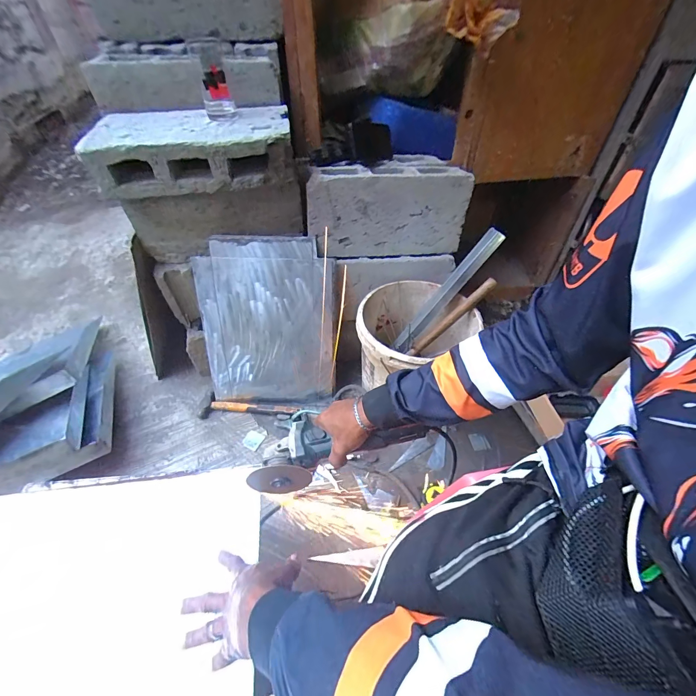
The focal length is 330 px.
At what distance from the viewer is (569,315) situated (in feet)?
1.003

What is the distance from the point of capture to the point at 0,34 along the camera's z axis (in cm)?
169.0

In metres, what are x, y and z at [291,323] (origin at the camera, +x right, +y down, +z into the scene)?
(-0.153, -0.066, 0.890)

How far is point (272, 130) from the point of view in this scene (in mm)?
651

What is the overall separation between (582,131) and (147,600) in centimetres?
150.2

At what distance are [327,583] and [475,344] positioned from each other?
60.4cm

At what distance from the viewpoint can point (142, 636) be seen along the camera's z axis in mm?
423

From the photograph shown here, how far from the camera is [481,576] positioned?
0.885ft

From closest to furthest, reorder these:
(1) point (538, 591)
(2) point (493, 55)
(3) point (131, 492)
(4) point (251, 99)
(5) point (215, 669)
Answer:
(1) point (538, 591) < (5) point (215, 669) < (3) point (131, 492) < (4) point (251, 99) < (2) point (493, 55)

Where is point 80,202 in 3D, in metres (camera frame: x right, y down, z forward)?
(-1.478, -0.803, 1.817)

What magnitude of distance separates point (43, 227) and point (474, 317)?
2039mm

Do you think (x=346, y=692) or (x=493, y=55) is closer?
(x=346, y=692)

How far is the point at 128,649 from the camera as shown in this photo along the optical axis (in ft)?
1.356

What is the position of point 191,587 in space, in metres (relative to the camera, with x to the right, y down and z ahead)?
(-0.222, 0.339, 0.465)

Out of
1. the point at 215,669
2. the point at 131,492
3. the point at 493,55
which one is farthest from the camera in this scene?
the point at 493,55

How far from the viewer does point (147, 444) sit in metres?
0.905

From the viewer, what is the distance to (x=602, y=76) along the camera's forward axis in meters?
0.909

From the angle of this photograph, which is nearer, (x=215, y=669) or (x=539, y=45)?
(x=215, y=669)

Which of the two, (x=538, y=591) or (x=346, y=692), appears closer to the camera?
(x=346, y=692)

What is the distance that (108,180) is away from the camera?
63.6 centimetres

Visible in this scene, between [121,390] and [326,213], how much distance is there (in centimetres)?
83.8

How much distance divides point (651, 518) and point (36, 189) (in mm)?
2594

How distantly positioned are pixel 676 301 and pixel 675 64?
1.173m
